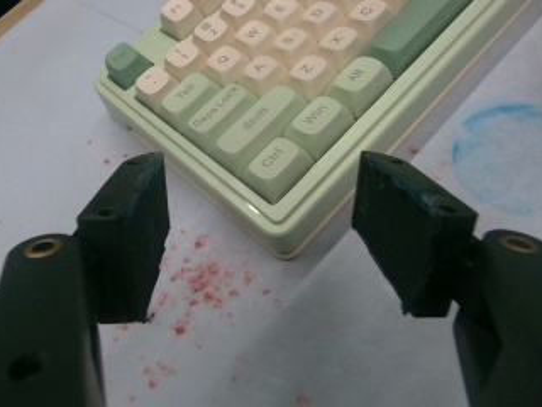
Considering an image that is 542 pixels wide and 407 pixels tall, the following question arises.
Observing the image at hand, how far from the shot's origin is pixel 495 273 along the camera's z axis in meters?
0.074

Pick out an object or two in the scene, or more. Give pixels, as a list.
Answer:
- blue ring (527,156)

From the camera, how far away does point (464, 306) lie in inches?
3.27

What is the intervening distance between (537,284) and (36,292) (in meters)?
0.090

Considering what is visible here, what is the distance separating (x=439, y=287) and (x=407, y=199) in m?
0.022

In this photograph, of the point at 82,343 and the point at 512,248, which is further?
the point at 512,248

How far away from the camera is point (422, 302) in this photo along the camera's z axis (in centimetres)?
8.8

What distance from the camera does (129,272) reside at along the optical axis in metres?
0.081

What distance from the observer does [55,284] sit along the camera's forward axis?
0.207ft

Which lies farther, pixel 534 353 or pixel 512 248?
pixel 512 248

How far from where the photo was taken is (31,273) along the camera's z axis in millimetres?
65

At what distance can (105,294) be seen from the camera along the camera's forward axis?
0.082 metres

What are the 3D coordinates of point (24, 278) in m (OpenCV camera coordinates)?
(-0.045, 0.014, 0.064)

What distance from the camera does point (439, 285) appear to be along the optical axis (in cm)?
8.7

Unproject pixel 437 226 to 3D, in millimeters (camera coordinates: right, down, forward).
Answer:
(36, 5, 82)
